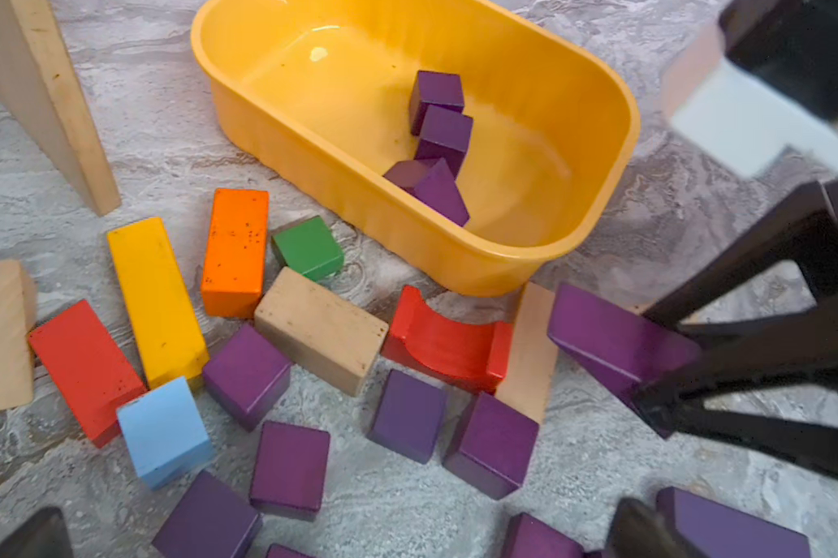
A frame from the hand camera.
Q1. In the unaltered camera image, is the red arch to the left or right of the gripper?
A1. right

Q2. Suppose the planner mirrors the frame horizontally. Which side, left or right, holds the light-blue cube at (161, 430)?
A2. right

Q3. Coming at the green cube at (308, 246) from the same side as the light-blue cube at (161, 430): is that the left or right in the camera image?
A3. left

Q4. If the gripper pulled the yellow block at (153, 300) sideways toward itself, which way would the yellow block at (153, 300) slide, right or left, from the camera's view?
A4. right

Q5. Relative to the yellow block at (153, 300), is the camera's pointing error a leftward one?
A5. no

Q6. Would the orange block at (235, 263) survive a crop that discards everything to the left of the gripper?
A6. no

